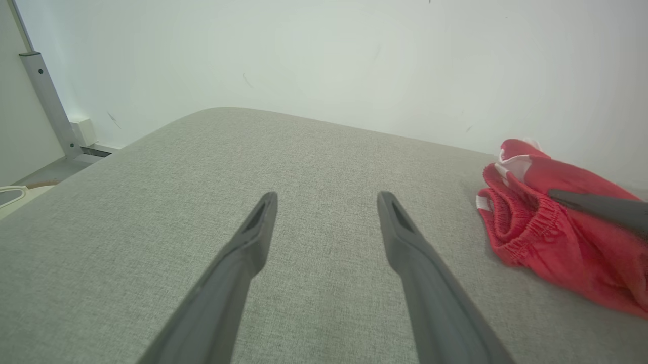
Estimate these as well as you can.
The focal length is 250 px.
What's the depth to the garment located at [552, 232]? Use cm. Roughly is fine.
about 20 cm
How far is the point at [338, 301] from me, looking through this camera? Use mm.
about 188 mm
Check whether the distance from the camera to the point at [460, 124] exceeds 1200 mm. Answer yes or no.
no
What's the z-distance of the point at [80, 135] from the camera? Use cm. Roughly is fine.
about 72 cm
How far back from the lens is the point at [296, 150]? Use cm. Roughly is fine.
about 35 cm
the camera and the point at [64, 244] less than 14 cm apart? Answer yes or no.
no
